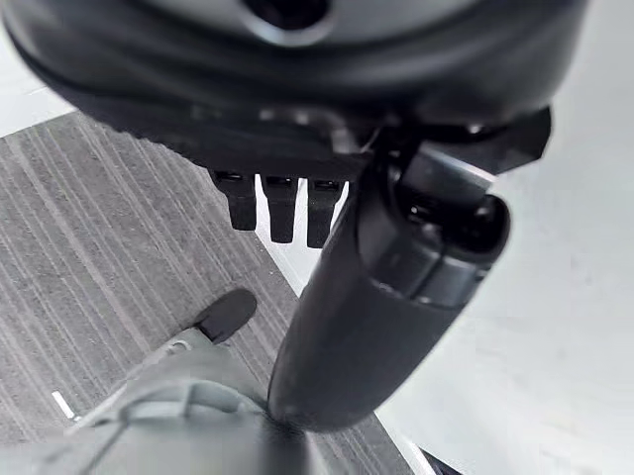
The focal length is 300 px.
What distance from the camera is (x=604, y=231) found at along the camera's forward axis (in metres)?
0.10

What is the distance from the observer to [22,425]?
0.47 m

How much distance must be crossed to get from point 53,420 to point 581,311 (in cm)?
70.9

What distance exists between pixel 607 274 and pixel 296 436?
5.93 inches

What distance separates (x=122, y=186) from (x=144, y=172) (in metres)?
0.05

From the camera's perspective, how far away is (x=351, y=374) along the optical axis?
0.07 m

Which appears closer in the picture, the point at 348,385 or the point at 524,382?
the point at 348,385

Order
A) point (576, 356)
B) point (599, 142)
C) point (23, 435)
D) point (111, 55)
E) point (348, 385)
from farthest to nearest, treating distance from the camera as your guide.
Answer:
point (23, 435), point (576, 356), point (599, 142), point (348, 385), point (111, 55)

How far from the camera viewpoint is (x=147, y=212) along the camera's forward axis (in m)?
0.59

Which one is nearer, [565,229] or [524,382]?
[565,229]

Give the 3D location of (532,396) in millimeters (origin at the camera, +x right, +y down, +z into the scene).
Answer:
(131, 96, 194)

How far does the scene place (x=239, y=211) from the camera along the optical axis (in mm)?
141

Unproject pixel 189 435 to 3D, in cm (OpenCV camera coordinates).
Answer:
(-5.6, 7.6, 12.1)

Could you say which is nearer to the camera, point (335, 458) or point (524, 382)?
point (524, 382)

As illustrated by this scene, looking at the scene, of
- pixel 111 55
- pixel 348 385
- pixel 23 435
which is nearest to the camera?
pixel 111 55

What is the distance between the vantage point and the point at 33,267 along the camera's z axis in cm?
52.0

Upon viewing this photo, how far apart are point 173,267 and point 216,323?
0.14m

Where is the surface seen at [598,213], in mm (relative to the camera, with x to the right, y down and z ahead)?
(93, -12, 104)

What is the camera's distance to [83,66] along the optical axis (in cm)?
4.3

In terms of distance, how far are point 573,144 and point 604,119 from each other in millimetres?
12

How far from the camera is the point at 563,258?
0.12m

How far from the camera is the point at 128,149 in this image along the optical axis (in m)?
0.61

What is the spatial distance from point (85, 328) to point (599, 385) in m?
0.68
